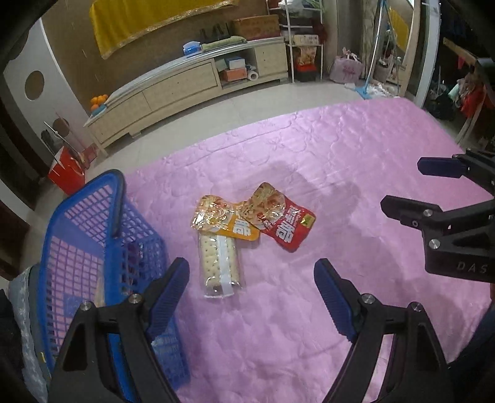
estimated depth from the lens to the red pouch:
25 centimetres
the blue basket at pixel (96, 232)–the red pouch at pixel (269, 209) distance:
27 centimetres
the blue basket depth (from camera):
22 centimetres
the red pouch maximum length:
9 centimetres
